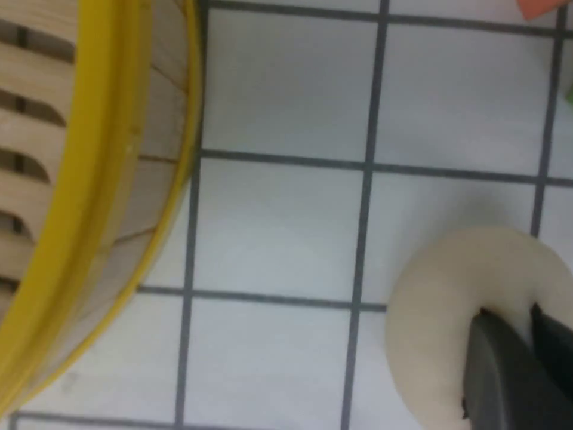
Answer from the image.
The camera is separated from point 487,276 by 121 mm.
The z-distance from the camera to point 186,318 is 163 mm.
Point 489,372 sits 90 mm from the camera.
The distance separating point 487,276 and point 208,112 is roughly 89 mm.
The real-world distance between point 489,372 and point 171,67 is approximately 92 mm.
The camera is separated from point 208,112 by 159 mm.
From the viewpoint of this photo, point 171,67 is 125 mm away.
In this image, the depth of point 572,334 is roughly 96 mm.
